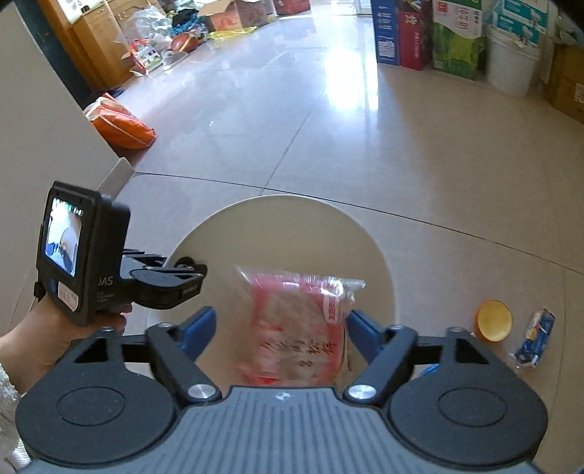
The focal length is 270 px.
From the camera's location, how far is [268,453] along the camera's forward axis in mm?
40

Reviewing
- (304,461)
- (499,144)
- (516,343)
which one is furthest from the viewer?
(499,144)

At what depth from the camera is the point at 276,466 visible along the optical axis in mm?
36

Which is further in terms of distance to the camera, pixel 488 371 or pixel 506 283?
pixel 506 283

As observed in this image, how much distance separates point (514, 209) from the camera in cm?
52.0

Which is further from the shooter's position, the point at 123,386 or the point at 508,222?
the point at 508,222

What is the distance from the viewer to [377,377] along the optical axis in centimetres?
6.4

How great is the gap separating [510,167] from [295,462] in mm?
869

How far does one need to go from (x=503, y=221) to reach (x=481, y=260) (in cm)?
14.1

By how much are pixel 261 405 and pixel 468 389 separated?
1.99 inches

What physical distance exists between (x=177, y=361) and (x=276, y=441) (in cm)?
4.0

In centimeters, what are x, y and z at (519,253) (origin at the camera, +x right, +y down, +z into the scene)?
(52.3, 0.2, 47.1)

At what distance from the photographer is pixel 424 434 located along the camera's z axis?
4.1 centimetres

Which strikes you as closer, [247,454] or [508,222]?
[247,454]

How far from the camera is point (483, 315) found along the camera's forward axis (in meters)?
0.401

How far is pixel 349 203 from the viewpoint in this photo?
0.618 m

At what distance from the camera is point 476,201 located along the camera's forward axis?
562mm

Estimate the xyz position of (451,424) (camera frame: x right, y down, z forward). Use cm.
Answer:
(3.3, 3.6, 4.1)

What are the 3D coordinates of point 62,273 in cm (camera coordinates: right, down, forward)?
(-17.7, 1.6, 14.9)

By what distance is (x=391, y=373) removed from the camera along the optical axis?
0.065 meters

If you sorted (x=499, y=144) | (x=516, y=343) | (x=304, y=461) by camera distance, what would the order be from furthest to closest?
(x=499, y=144) > (x=516, y=343) > (x=304, y=461)

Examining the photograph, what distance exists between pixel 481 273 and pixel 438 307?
0.136 meters

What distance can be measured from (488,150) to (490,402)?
85.7cm
